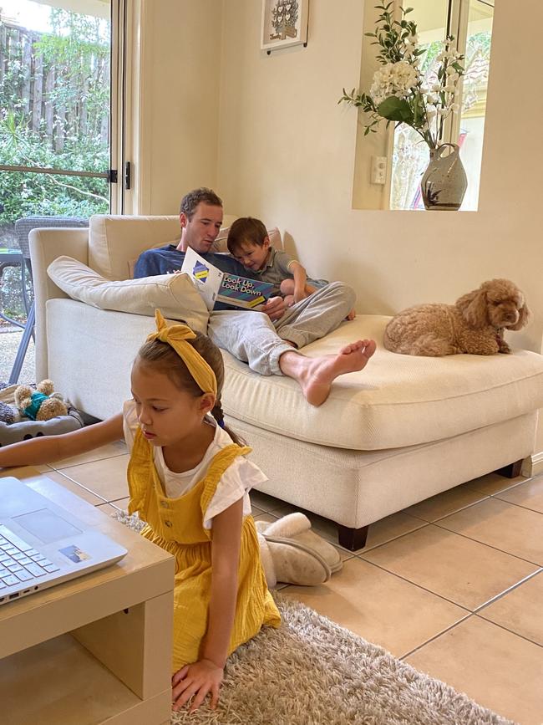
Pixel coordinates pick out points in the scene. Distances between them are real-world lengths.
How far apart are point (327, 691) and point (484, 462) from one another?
1.29 m

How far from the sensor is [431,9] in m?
3.57

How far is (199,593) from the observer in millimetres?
1290

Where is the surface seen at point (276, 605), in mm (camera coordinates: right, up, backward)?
(11, -562, -1597)

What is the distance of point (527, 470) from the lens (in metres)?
2.66

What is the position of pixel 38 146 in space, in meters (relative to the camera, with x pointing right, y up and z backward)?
(-1.10, 1.02, -3.27)

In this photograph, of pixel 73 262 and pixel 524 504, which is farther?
pixel 73 262

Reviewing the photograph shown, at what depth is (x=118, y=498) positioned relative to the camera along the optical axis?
7.22ft

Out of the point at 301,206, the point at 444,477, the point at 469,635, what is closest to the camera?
the point at 469,635

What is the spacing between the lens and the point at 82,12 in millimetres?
3314

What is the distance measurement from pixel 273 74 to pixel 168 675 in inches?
124

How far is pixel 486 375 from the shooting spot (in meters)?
2.25

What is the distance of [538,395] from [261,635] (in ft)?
4.75

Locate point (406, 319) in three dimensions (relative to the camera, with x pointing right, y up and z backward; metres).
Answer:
(0.49, 0.16, -2.51)

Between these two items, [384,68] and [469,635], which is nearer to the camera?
[469,635]

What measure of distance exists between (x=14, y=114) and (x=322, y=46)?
57.8 inches

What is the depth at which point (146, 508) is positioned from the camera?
1.39 m

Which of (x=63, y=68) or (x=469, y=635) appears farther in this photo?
(x=63, y=68)

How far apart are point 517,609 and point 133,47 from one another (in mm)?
3068

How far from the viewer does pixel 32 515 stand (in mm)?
1032

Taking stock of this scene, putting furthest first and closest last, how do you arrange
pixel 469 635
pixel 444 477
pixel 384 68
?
pixel 384 68 → pixel 444 477 → pixel 469 635

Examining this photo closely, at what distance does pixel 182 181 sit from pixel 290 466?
2158 millimetres

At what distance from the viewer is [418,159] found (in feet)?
11.6
